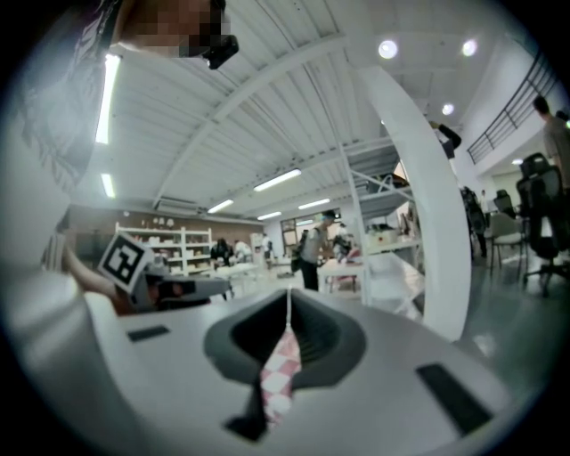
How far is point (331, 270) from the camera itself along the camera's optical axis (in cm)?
156.5

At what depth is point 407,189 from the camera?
31.72 inches

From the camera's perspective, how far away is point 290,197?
5.061 metres

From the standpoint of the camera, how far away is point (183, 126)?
4.539ft

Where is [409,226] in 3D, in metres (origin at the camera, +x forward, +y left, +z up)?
(4.264, -4.863, -0.152)

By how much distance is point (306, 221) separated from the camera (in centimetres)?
483.2

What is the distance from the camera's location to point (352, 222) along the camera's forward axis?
5079mm

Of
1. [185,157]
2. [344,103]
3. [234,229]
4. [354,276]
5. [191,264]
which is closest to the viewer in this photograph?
[344,103]

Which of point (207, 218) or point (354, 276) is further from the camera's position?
point (207, 218)

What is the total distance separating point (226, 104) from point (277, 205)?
4.019 meters

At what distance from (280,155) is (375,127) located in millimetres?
1872

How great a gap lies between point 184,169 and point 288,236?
3817 millimetres

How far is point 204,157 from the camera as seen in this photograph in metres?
2.166

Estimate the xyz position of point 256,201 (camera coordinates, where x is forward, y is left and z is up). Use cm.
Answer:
(504.3, 121.7, 82.6)

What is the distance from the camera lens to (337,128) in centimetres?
192.9

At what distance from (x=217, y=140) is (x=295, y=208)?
11.642 feet

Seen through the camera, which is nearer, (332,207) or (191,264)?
(191,264)

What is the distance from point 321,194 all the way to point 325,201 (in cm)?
37.5

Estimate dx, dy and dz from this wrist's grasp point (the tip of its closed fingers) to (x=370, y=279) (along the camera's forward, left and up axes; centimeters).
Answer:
(79.6, -64.8, -38.9)

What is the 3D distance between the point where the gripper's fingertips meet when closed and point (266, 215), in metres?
5.113

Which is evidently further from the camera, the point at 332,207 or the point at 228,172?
the point at 332,207

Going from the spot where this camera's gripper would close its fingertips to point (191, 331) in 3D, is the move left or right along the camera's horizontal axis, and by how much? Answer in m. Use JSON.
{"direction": "left", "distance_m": 0.039}

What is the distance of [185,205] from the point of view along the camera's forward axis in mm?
3785

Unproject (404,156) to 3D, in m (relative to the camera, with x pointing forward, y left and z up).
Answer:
(0.714, -0.837, 0.480)

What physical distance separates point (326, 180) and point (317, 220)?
4.741 ft

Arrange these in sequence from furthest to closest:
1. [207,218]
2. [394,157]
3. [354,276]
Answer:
1. [207,218]
2. [354,276]
3. [394,157]

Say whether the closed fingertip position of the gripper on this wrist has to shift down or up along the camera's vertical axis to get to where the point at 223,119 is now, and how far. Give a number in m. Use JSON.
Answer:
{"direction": "up", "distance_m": 1.527}
